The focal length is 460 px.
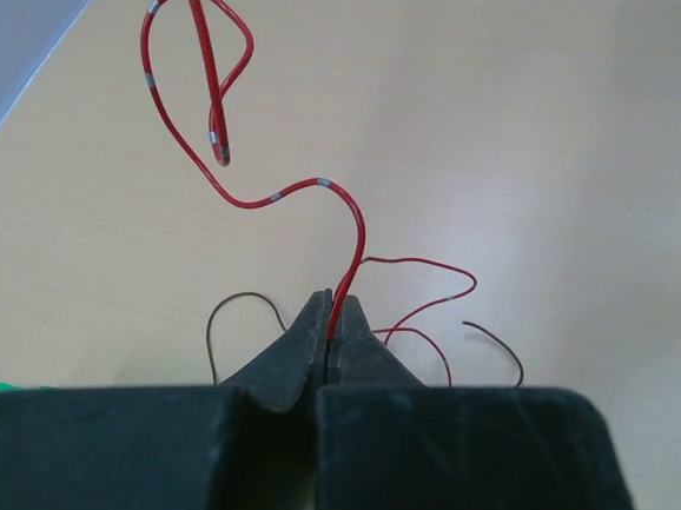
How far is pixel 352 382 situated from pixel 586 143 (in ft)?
0.95

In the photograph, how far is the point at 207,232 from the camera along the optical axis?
13.99 inches

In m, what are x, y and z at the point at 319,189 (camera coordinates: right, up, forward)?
(-0.015, 0.049, 0.344)

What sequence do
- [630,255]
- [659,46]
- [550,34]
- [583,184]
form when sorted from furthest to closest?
[550,34] → [659,46] → [583,184] → [630,255]

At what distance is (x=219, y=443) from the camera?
0.03 meters

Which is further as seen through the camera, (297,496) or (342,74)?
(342,74)

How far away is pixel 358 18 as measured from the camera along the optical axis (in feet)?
1.34

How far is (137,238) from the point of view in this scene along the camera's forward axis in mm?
373

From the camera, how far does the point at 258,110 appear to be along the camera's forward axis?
39.5cm

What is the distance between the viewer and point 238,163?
0.38 meters

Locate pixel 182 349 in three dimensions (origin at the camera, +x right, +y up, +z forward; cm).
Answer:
(-10.9, -6.5, 32.0)

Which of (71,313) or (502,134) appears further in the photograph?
(71,313)

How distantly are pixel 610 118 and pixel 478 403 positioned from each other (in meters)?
0.34

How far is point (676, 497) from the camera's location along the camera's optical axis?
21.3 centimetres

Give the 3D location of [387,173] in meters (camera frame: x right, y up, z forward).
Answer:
(0.034, 0.059, 0.333)

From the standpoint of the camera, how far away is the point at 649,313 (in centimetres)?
24.8

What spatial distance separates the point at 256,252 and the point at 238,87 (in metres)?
0.17

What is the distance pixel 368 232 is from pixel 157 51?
1.044 ft

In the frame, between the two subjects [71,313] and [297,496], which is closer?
[297,496]

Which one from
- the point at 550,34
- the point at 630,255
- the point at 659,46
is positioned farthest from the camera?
the point at 550,34

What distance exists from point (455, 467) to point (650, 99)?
0.36 metres

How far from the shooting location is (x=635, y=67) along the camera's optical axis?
0.31 meters

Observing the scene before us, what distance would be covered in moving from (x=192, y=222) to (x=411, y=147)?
17.8 cm
